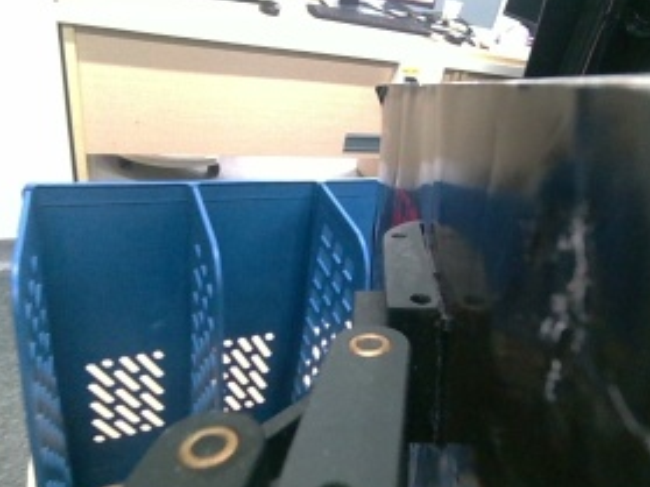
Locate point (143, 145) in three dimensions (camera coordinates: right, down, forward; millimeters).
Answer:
(-512, -280, 1497)

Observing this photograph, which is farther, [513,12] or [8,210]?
[513,12]

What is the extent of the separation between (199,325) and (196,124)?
4.219 ft

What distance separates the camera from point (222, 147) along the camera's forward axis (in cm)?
158.1

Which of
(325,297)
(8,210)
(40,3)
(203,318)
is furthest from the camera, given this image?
(8,210)

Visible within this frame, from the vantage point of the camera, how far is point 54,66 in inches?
50.96

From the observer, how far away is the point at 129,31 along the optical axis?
131.0cm

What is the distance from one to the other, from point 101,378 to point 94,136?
1.23 metres

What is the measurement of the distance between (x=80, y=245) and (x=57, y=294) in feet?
0.12

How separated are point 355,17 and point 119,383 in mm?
1580

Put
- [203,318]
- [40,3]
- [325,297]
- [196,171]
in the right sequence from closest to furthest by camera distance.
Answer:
[203,318], [325,297], [40,3], [196,171]

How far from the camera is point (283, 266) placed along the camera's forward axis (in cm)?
37.2

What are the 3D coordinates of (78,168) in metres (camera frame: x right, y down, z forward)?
(-0.674, -0.207, 1.465)

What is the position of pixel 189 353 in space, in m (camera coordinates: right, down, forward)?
(-0.098, 0.081, 0.386)

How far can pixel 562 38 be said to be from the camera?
4.771 feet

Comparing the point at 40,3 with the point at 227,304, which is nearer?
the point at 227,304

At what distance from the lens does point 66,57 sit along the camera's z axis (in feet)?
4.27

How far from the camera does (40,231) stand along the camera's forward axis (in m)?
0.29

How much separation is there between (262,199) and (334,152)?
4.659ft

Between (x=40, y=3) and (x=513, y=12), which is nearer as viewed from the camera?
(x=40, y=3)

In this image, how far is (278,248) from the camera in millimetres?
361

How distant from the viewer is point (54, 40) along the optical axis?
1264 millimetres

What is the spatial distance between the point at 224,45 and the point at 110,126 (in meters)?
0.38
